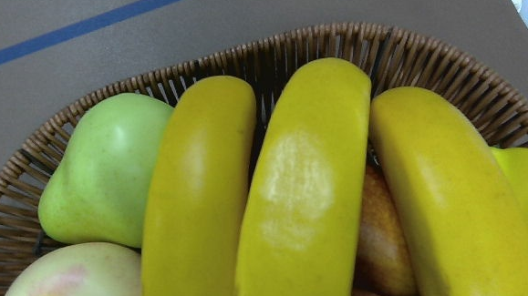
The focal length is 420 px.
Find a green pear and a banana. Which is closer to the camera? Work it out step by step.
Green pear: pixel (93, 200), depth ≈ 18.8 cm
Banana: pixel (297, 244), depth ≈ 12.3 cm
Compare the depths: 12.3 < 18.8
Answer: banana
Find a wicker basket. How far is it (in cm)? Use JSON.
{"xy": [5, 239], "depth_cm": 22.5}
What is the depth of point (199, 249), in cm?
13.5
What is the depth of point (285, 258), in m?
0.123
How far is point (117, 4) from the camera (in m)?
0.280
